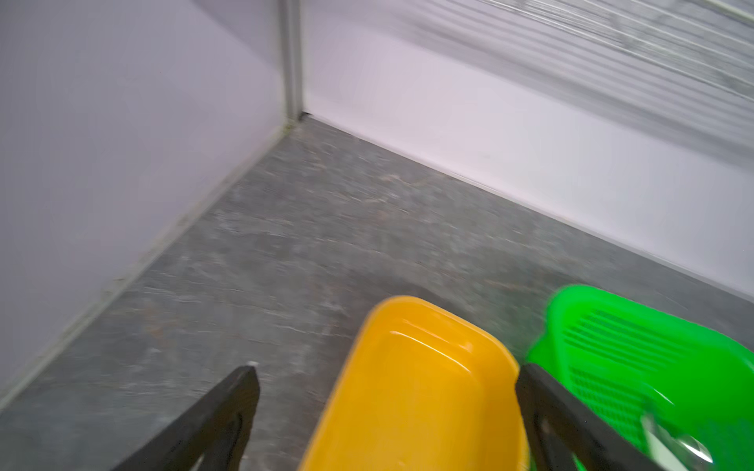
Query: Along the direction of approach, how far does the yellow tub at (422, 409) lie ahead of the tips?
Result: ~10.8 centimeters
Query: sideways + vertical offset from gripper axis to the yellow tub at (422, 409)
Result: Right: 4.6 centimeters, then down: 19.2 centimeters
